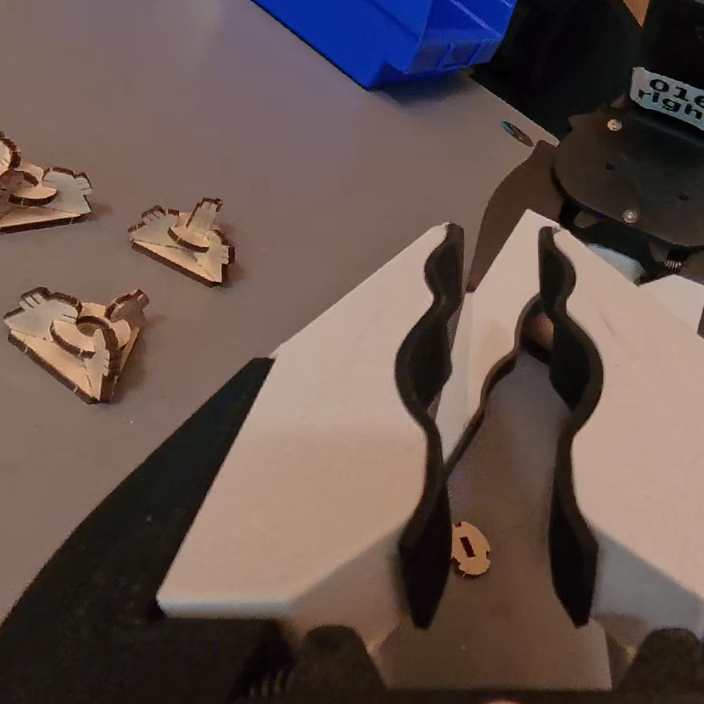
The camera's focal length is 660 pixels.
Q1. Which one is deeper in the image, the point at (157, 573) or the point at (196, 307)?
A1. point at (196, 307)

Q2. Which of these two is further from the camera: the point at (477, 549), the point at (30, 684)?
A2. point at (477, 549)

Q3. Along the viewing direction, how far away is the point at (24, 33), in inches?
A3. 11.5

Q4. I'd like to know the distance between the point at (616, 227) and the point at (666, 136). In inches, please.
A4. 1.9

